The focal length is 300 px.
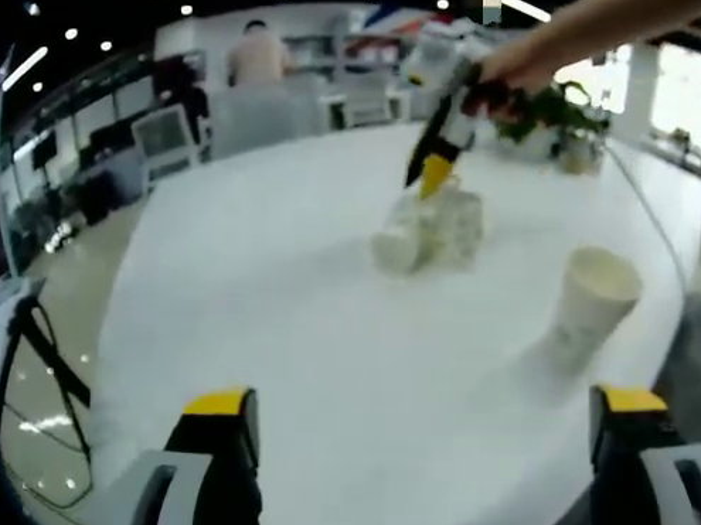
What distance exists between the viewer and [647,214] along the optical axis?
17.61 inches

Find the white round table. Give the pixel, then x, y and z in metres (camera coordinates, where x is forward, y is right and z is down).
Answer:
[286,324], at (0.314, -0.070, 0.065)

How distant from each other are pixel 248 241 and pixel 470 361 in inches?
14.69

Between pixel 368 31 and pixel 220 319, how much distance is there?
548.3cm

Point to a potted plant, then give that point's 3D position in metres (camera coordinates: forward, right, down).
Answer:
(554, 129), at (0.657, 0.564, -0.393)

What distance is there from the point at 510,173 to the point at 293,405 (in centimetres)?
70.0

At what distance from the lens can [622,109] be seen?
9.300 feet

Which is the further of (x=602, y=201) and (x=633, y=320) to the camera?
(x=602, y=201)

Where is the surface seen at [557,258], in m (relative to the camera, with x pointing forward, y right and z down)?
(0.354, 0.290, -0.006)

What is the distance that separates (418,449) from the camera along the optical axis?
0.624 feet

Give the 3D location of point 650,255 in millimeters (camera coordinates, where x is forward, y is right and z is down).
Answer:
(327, 512, -13)

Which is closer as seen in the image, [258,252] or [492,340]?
[492,340]

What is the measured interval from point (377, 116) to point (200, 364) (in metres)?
2.925

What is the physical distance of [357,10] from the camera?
3.832 meters

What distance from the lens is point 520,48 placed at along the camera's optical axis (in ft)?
0.732

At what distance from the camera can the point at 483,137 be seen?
3.249 feet

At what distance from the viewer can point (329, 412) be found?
227mm

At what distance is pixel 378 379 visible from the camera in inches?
9.77

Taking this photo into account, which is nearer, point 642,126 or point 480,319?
point 480,319
